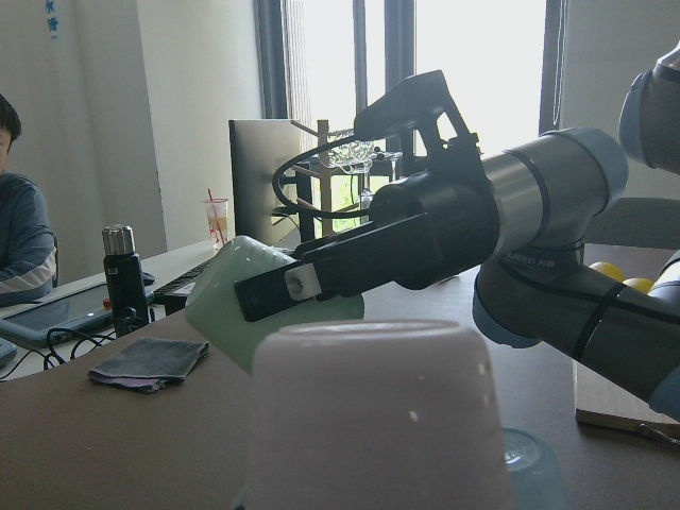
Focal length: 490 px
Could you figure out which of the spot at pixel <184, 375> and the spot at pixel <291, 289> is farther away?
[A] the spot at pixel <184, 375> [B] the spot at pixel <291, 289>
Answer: A
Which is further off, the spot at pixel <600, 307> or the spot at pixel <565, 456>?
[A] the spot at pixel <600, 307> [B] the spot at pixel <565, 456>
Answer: B
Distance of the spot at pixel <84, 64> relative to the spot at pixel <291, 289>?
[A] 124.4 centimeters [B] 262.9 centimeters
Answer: B
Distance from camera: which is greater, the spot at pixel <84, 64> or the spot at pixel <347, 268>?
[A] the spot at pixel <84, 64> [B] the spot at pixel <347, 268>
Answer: A
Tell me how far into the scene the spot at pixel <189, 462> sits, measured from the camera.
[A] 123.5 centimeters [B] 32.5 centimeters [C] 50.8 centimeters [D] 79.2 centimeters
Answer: C
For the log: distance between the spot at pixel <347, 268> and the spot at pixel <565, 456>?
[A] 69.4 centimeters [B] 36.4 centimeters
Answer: B
